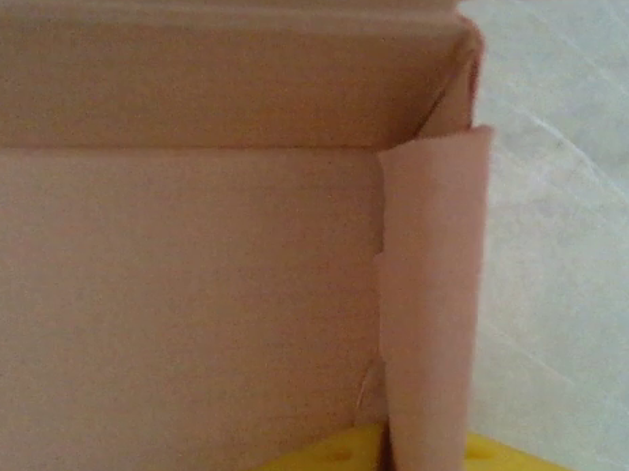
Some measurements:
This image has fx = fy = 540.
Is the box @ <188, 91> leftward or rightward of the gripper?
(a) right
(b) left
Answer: (b)
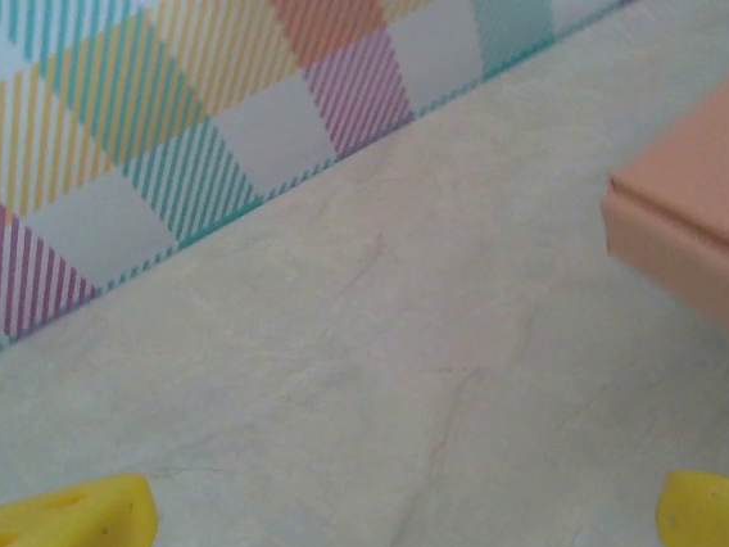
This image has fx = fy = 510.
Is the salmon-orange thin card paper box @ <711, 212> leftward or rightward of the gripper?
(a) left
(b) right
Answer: (b)
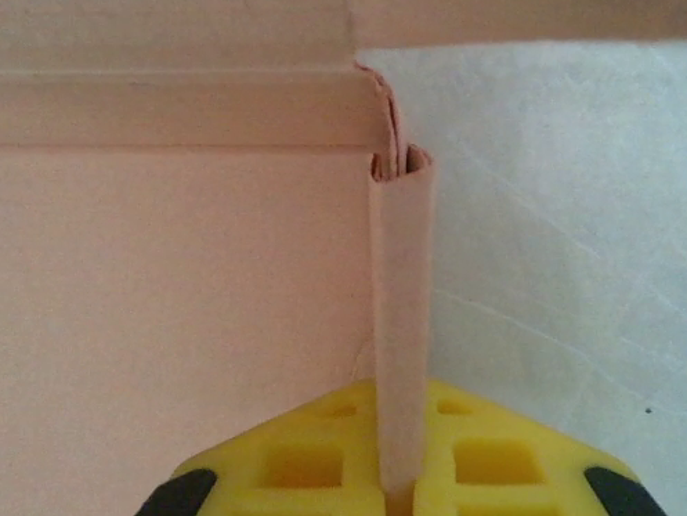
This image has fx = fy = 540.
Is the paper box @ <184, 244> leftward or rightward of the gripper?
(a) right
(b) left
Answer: (b)
